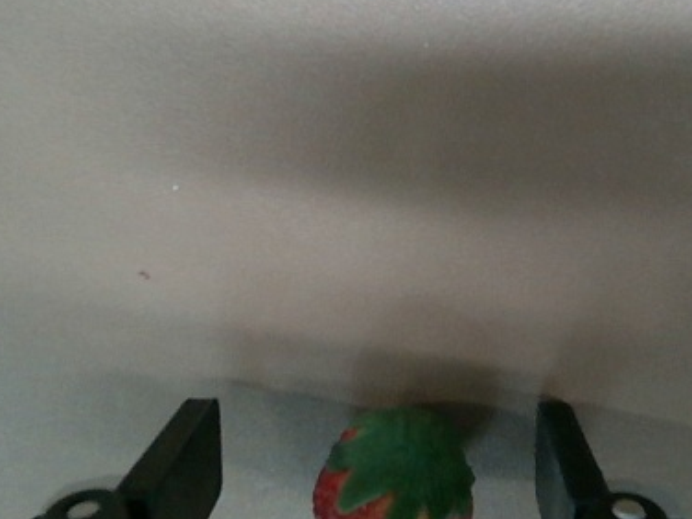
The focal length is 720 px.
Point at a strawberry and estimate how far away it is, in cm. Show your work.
Location: (392, 492)
Endpoints: (313, 493), (470, 493)
Apparent size = 470 − 313 = 157 px
True size ≈ 2.9 cm
Depth = focal length × true size ÷ apparent size = 720 × 2.9 ÷ 157 = 13.3 cm
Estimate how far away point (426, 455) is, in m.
0.132
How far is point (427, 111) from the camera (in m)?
0.133
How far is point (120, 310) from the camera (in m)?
0.155
